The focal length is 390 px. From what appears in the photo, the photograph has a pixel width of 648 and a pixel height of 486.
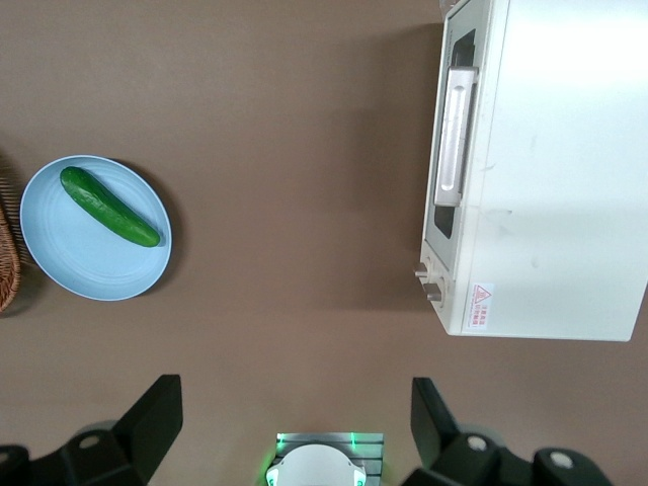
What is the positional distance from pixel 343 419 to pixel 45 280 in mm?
561

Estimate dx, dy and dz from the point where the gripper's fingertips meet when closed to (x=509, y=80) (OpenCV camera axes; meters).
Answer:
(0.173, -0.201, 0.194)

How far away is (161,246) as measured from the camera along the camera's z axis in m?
0.596

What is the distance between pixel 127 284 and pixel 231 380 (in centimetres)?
24.1

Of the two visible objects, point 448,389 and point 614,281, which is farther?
point 448,389

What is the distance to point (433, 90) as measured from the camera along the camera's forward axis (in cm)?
54.3

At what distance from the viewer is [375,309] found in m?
0.646

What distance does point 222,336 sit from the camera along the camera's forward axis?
0.659 meters

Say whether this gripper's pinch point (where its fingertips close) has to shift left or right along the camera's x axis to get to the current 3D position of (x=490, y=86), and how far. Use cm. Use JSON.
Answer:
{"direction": "right", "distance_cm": 15.7}

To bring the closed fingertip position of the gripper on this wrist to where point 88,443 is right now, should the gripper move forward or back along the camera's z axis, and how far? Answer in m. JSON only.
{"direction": "back", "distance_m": 0.061}

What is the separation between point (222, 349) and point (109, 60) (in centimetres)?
47.1

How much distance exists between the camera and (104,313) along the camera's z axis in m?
0.646

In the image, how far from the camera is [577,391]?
69.4cm

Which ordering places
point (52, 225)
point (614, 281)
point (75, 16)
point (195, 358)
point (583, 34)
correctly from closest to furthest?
point (583, 34)
point (614, 281)
point (75, 16)
point (52, 225)
point (195, 358)

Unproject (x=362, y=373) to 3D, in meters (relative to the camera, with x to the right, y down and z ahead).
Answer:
(0.060, 0.227, 0.683)

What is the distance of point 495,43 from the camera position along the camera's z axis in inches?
13.45

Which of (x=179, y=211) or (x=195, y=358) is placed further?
(x=195, y=358)

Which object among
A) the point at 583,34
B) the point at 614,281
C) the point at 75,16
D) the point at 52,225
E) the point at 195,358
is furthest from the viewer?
the point at 195,358

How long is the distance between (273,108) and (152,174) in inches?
8.12

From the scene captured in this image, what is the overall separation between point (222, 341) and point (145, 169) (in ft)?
0.998

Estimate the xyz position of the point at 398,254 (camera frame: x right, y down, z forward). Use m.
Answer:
(0.110, 0.017, 0.617)

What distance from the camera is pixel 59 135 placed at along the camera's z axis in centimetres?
55.9

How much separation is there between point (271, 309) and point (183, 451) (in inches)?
13.72

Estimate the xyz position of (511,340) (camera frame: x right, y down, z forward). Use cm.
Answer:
(31.3, 16.6, 66.3)

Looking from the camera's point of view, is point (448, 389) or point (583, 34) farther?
point (448, 389)

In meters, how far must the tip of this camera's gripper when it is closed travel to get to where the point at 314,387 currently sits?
0.573

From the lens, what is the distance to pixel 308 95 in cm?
54.5
